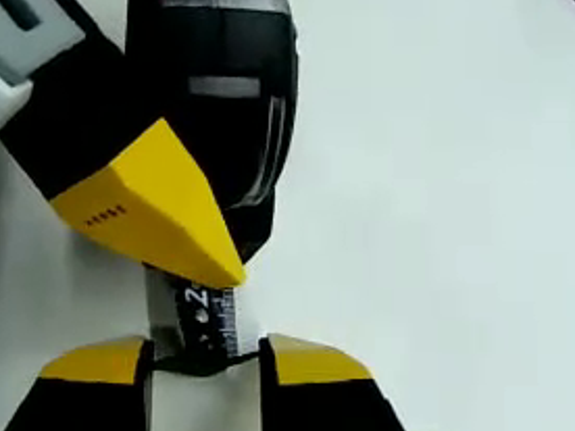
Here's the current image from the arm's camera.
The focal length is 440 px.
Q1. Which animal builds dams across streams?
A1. the beaver

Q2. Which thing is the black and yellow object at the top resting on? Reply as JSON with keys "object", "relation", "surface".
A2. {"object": "black and yellow object", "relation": "on", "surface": "white surface"}

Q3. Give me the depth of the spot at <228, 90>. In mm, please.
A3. about 94 millimeters

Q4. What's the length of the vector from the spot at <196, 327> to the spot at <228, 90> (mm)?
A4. about 70 millimeters

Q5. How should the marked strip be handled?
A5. gently, without bending it

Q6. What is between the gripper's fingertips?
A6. a strip with ruler-like markings

